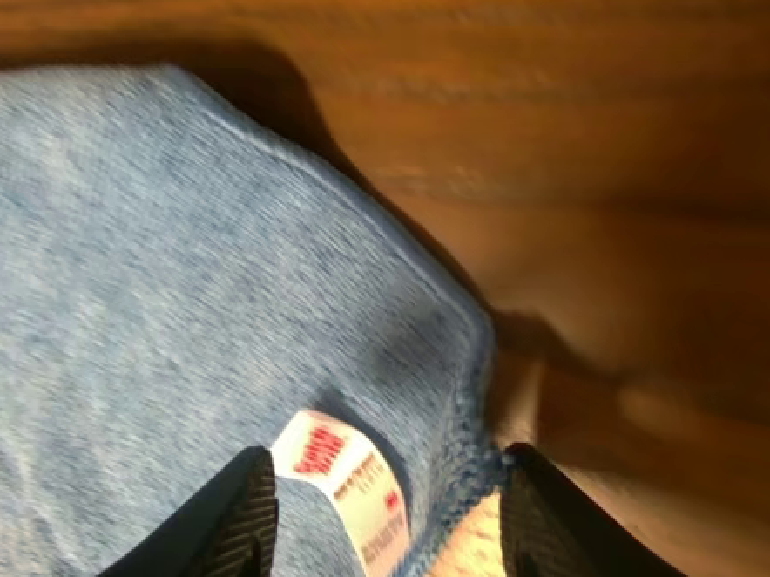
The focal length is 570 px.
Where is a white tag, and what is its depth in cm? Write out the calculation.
Pixel: (323, 450)
Opposite edges: (292, 419), (403, 555)
Size in pixels = √((403 - 292)² + (555 - 419)²) = 176 px
Physical size ≈ 3.5 cm
Depth = focal length · physical size / size in pixels = 570 · 3.5 / 176 = 11.3 cm
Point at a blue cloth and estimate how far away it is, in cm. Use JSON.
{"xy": [126, 285], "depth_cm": 13.9}
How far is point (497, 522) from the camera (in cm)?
10.3
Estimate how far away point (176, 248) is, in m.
0.13
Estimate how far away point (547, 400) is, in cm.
9.8
